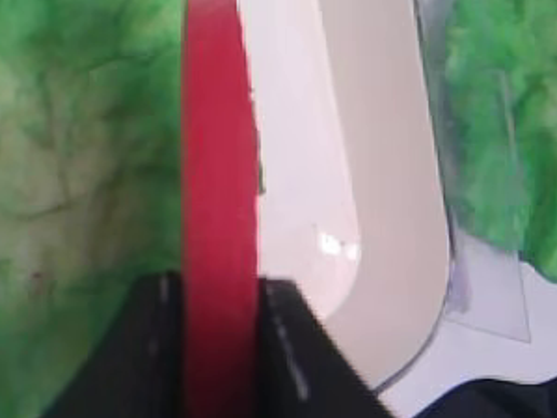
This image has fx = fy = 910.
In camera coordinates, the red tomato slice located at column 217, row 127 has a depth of 11 cm.
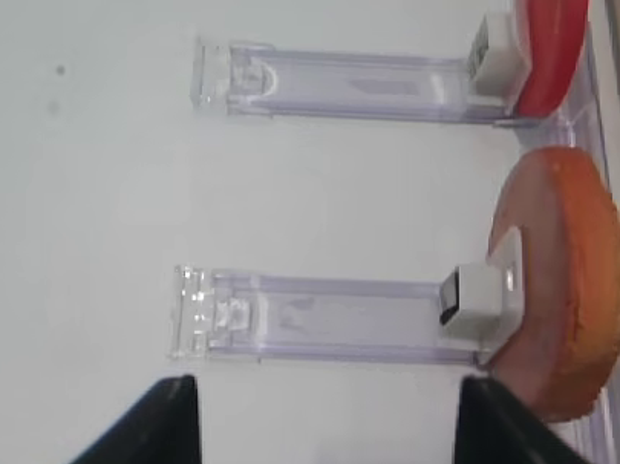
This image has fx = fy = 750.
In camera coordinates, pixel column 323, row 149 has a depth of 34 cm.
